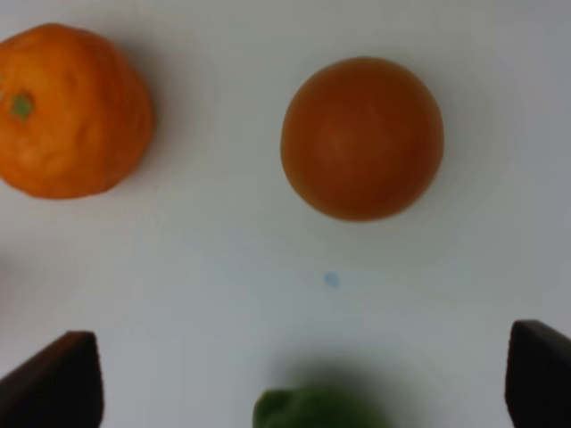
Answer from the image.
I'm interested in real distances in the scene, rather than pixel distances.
The segment joining the spot at [69, 303] and the spot at [403, 69] has a length of 7.7 inches.
Of the spot at [70, 298] and the spot at [68, 368], the camera is farther from the spot at [70, 298].
The estimated distance from the spot at [104, 163] to the spot at [228, 32] is 3.5 inches.
